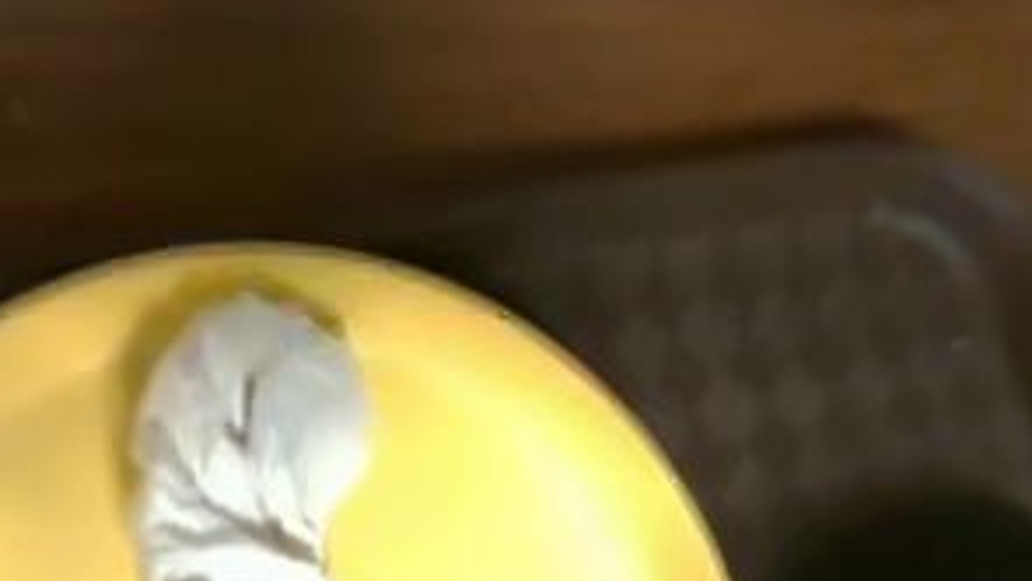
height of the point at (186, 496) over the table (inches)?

Its height is 1.3 inches.

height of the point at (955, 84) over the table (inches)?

It's 0.0 inches up.

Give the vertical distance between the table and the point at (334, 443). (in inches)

Its height is 1.1 inches.

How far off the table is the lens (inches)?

The camera is at 9.2 inches.

